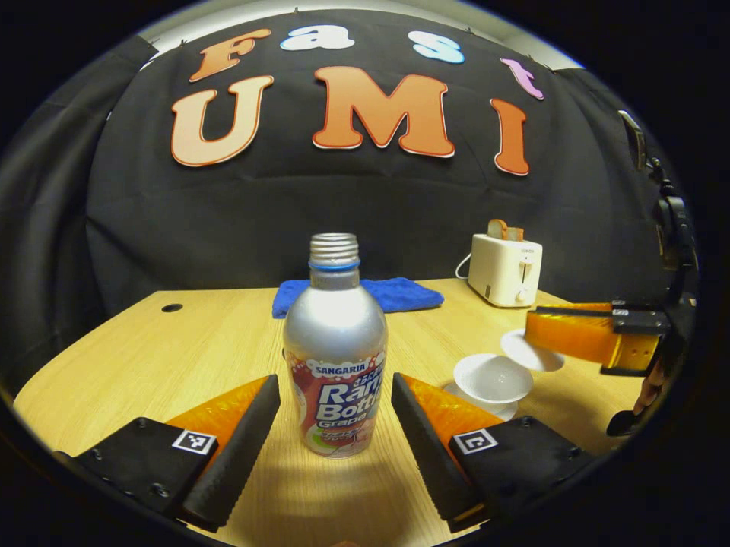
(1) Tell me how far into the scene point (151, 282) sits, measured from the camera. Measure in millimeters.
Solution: 505 mm.
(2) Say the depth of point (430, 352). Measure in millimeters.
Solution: Looks like 324 mm.
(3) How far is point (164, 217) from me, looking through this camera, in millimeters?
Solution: The camera is 459 mm from point (164, 217).
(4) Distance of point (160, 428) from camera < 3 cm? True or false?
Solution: false
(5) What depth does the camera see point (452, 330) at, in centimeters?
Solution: 40.1 cm or so.
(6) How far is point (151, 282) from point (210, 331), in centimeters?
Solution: My estimate is 39.2 cm.
